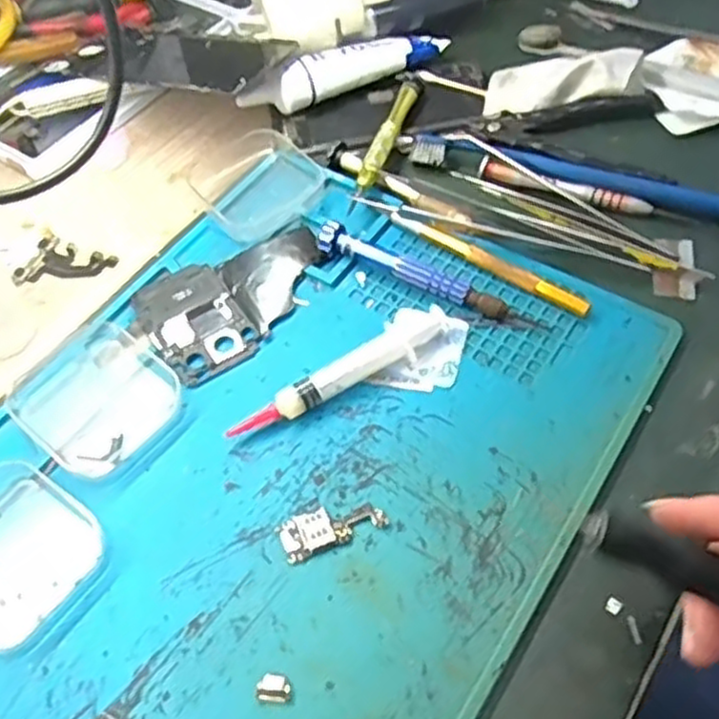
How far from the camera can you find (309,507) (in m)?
0.32

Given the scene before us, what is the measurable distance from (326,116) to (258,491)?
0.819 feet

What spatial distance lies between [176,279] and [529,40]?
0.28 m

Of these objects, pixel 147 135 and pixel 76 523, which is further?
pixel 147 135

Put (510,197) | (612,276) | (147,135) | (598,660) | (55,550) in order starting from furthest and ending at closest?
(147,135)
(510,197)
(612,276)
(55,550)
(598,660)

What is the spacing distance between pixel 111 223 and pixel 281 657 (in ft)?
0.85

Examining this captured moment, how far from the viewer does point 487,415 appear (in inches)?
13.24

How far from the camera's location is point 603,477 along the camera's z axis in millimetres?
316

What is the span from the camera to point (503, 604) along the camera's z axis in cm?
28.8

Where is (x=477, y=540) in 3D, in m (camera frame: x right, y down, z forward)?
(0.048, 0.073, 0.304)

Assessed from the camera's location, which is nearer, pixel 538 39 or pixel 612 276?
pixel 612 276

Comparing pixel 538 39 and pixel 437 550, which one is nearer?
pixel 437 550

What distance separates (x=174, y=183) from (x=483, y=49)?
0.22 metres

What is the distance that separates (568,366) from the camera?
34.9 centimetres

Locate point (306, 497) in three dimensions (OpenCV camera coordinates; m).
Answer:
(-0.023, 0.059, 0.319)

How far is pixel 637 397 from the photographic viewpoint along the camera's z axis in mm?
336

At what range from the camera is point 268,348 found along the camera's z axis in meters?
0.36

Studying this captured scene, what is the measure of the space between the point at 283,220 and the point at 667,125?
235 millimetres

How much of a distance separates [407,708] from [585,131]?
32.8 cm

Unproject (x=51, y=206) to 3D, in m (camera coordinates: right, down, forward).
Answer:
(-0.180, -0.089, 0.437)

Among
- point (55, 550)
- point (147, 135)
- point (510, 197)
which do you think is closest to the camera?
point (55, 550)

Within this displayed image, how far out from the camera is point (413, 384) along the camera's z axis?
348 millimetres

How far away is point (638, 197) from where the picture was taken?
15.72 inches
